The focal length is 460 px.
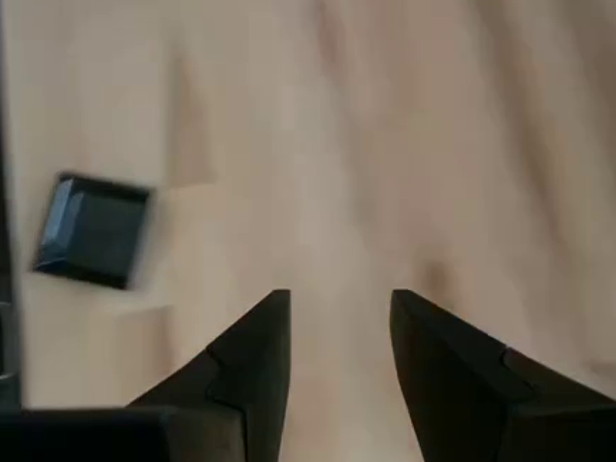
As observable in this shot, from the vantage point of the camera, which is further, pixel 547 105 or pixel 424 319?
pixel 547 105

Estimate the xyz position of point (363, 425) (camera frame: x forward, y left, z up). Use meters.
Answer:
(0.258, -0.031, -0.109)

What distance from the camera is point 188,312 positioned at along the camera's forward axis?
0.27 metres

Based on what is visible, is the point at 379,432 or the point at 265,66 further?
the point at 265,66

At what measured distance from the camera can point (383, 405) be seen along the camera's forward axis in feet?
0.85

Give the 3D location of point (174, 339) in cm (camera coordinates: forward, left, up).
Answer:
(27.2, 7.9, -6.4)

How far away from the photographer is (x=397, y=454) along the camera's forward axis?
254 millimetres

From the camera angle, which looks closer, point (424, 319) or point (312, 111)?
point (424, 319)

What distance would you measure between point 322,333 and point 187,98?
172mm

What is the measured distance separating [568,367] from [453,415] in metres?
0.23

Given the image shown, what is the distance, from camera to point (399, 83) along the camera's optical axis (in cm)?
29.0

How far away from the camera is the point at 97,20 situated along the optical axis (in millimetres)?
312

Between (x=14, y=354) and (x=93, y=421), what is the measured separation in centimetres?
29.1

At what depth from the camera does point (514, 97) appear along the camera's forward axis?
11.19 inches

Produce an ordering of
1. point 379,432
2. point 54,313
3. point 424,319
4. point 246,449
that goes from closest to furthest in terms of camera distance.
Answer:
point 246,449 → point 424,319 → point 379,432 → point 54,313

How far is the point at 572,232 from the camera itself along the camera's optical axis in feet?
0.88

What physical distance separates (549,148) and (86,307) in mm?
298

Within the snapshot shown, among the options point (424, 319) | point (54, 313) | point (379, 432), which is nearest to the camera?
point (424, 319)

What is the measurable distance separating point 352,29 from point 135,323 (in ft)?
0.76

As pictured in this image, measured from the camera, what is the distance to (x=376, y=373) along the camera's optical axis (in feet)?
0.86

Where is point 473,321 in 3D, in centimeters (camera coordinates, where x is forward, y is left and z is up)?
(26.4, -9.4, -5.2)

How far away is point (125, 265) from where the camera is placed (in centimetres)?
27.4
